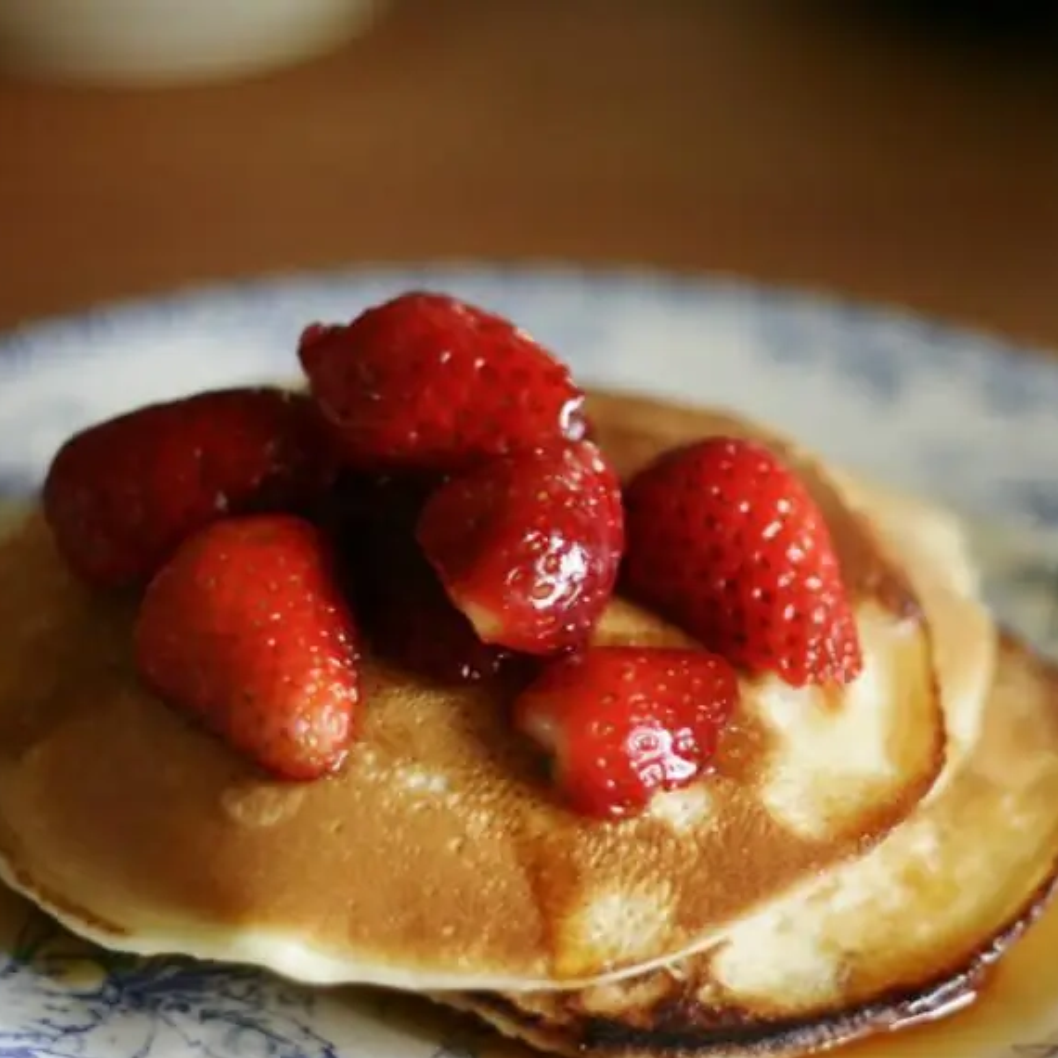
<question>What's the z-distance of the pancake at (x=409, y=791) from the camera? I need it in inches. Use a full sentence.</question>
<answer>From where the picture was taken, the pancake at (x=409, y=791) is about 12.7 inches away.</answer>
